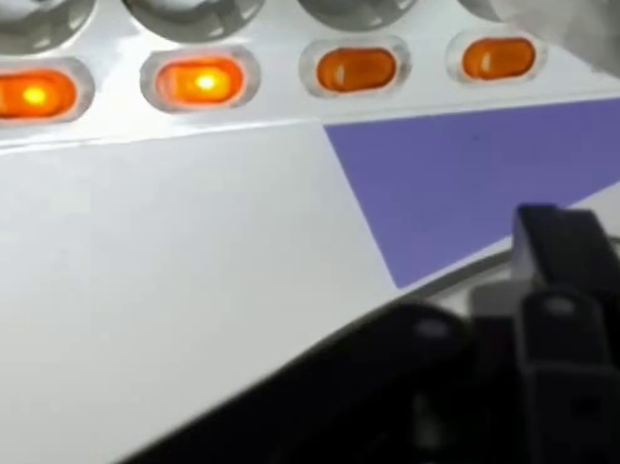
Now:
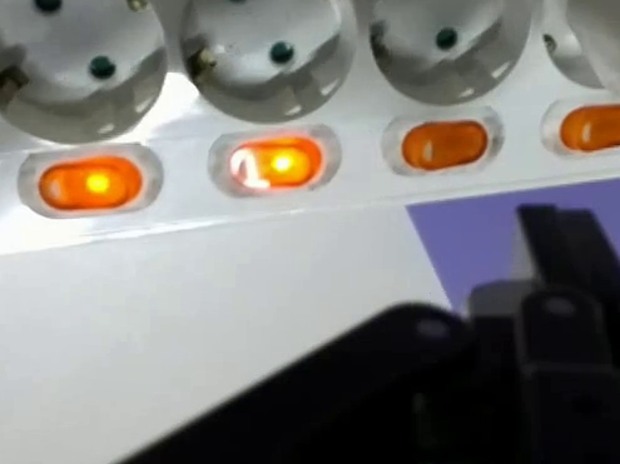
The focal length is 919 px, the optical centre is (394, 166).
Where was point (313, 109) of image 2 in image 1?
[234, 31]
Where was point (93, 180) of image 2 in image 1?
[30, 91]
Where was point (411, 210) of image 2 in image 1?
[327, 130]
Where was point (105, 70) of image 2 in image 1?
out of view
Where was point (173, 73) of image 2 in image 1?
out of view
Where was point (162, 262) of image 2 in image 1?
[98, 178]
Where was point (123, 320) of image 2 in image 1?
[62, 233]
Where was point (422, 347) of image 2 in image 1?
on the gripper
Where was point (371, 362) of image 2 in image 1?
on the gripper
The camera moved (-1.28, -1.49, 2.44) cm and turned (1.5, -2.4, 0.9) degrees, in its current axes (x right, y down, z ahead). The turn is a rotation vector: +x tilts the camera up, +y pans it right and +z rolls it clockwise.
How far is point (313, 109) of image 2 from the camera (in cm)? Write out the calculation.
In image 1: (234, 31)
Lens distortion: small
With the camera's turn undone = (234, 31) rotated by (-1.5, 2.4, -0.9) degrees = (272, 58)
Parallax in y = 58 − 109 = -51 px
Pixels from centre = 58 − 166 = -108 px
Depth = (focal length × move down − pixels from centre × move ahead) / parallax = (919 × (-1.49) − (-108) × 2.44) / (-51) = (-1369.31 − (-263.52)) / (-51) = -1105.79 / (-51) = 21.7 cm
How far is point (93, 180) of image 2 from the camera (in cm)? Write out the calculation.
In image 1: (30, 91)
Lens distortion: small
With the camera's turn undone = (30, 91) rotated by (-1.5, 2.4, -0.9) degrees = (73, 121)
Parallax in y = 121 − 180 = -59 px
Pixels from centre = 121 − 166 = -45 px
Depth = (focal length × move down − pixels from centre × move ahead) / parallax = (919 × (-1.49) − (-45) × 2.44) / (-59) = (-1369.31 − (-109.8)) / (-59) = -1259.51 / (-59) = 21.3 cm
